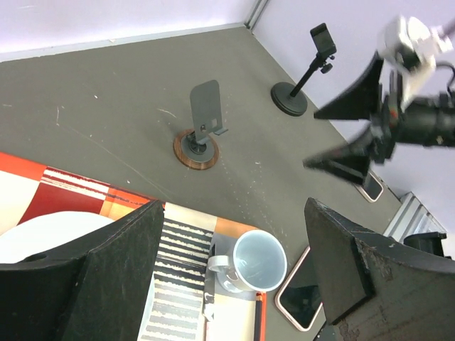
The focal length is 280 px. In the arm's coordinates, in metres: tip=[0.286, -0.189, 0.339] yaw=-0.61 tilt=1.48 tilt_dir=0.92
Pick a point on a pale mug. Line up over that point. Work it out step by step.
Pale mug: at (254, 264)
Going straight down, the gripper lands at: (147, 301)
Offset right in the picture ≈ 0.153 m
Offset up in the picture ≈ 0.060 m
Picture right, in the arm's axes = (cos(yaw), sin(yaw)) = (cos(-0.61), sin(-0.61)) = (0.820, -0.573)
Picture up, in the arm's axes = (-sin(yaw), cos(yaw)) = (0.573, 0.820)
Move = offset right · picture right + offset up · picture up = 0.153 · (0.820, -0.573) + 0.060 · (0.573, 0.820) = (0.160, -0.038) m
Target = tip + move = (0.286, -0.189) + (0.160, -0.038) = (0.446, -0.227) m
Length of the move = √(0.160² + (-0.038)²) = 0.164 m
Lined up to begin with (within 0.02 m)? 0.164 ≥ 0.02, so no
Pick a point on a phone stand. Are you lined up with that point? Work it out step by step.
Phone stand: at (196, 149)
Going straight down, the gripper lands at: (147, 301)
Offset right in the picture ≈ 0.044 m
Offset up in the picture ≈ 0.275 m
Picture right, in the arm's axes = (cos(yaw), sin(yaw)) = (cos(-0.61), sin(-0.61)) = (0.820, -0.573)
Picture up, in the arm's axes = (-sin(yaw), cos(yaw)) = (0.573, 0.820)
Move = offset right · picture right + offset up · picture up = 0.044 · (0.820, -0.573) + 0.275 · (0.573, 0.820) = (0.194, 0.200) m
Target = tip + move = (0.286, -0.189) + (0.194, 0.200) = (0.480, 0.011) m
Length of the move = √(0.194² + 0.200²) = 0.279 m
Lined up (within 0.02 m)? 0.279 ≥ 0.02, so no
